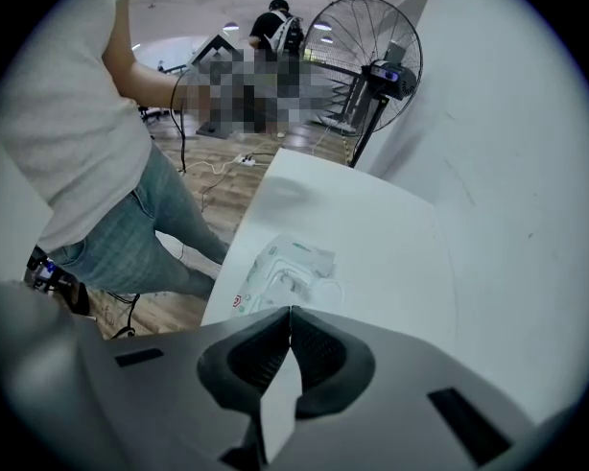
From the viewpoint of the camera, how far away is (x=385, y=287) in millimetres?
239

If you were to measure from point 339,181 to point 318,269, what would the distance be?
0.818 feet

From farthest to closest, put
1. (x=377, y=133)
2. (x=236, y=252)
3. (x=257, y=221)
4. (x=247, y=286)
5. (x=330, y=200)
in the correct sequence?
(x=377, y=133) > (x=330, y=200) > (x=257, y=221) > (x=236, y=252) > (x=247, y=286)

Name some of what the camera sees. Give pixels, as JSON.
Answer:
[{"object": "pack", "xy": [282, 270]}]

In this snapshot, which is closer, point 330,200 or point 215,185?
point 330,200

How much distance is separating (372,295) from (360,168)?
129.7 centimetres

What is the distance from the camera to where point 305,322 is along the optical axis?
0.084 metres

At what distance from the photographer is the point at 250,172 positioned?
1259 mm

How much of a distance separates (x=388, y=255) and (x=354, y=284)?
0.110 meters

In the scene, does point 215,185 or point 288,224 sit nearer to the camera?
point 288,224

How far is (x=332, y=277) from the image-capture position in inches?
9.13

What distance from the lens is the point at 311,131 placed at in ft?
6.070

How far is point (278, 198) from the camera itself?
0.941ft

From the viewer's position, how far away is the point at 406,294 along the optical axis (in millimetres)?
237

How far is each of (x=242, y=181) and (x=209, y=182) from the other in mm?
295

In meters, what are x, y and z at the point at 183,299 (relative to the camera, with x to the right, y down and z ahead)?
(-0.683, 0.395, 0.720)

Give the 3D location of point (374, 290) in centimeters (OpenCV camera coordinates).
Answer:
(14.5, 9.9, 23.4)

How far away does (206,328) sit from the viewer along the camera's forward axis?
6.5cm
